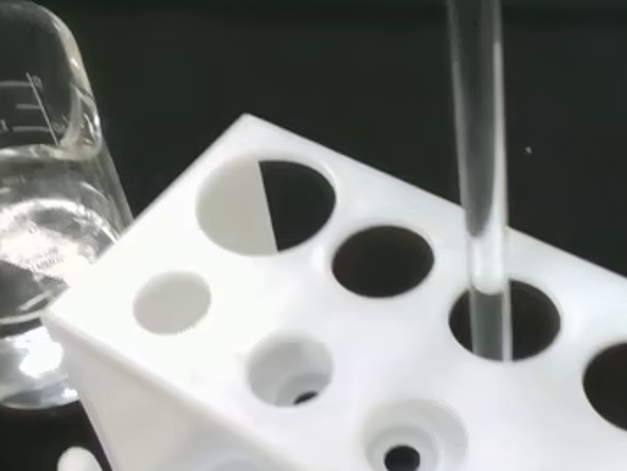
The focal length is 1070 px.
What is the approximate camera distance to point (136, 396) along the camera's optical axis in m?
0.221

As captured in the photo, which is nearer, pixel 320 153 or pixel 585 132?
pixel 320 153

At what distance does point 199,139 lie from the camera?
0.383 meters

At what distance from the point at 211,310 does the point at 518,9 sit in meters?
0.240

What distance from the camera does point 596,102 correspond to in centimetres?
37.4

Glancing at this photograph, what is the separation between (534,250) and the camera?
0.220 meters

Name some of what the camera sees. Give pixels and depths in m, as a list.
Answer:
- rod [476,79]: 0.173 m

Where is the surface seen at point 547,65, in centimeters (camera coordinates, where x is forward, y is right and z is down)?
(38.9, 8.5, -6.2)

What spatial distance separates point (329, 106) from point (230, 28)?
0.063 metres

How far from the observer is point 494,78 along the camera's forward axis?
6.88 inches

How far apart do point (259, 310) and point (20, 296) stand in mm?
98

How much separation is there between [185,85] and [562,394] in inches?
9.51

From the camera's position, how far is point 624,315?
20.7 centimetres

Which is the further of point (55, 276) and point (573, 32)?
point (573, 32)

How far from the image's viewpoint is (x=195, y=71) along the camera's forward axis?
1.336ft

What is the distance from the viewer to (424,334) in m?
0.209

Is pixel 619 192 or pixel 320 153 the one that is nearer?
pixel 320 153

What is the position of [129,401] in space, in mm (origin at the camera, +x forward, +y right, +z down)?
(226, -38, 35)
